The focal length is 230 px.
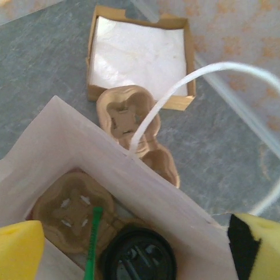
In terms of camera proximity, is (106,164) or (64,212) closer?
(106,164)

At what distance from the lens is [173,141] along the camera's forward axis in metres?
0.466

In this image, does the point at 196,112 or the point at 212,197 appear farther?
the point at 196,112

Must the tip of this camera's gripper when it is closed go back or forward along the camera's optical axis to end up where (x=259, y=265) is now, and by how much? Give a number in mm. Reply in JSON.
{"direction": "back", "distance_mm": 21}

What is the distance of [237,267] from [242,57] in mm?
555

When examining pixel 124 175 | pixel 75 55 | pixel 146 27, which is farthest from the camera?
pixel 146 27

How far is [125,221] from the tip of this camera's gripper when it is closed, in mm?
279

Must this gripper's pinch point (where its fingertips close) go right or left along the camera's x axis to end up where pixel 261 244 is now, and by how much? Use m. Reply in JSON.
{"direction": "right", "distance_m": 0.040}

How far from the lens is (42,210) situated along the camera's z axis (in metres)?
0.330

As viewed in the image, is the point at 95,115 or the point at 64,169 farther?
the point at 95,115

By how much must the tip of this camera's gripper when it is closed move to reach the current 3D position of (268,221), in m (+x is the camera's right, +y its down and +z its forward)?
(0.048, -0.006, -0.011)

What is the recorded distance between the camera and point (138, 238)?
0.878ft

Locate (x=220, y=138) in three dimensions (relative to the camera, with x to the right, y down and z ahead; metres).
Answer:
(0.170, -0.003, 0.493)

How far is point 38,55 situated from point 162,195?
0.424m

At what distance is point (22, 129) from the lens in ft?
1.335

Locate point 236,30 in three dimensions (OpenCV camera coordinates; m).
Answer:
(0.216, -0.246, 0.520)

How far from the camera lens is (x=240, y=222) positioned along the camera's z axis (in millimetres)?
84

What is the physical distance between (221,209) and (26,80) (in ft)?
1.483

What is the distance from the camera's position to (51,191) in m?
0.338

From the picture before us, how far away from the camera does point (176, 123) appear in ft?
1.584

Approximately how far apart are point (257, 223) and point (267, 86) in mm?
546

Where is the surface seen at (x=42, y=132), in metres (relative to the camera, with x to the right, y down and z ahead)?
(-0.071, -0.005, 0.164)

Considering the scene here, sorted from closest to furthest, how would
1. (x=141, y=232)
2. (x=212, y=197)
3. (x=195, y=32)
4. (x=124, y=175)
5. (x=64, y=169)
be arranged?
(x=124, y=175) → (x=141, y=232) → (x=64, y=169) → (x=212, y=197) → (x=195, y=32)

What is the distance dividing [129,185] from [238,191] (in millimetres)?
313

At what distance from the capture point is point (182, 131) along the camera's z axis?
18.87 inches

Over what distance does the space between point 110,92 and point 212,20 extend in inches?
13.17

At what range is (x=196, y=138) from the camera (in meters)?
0.480
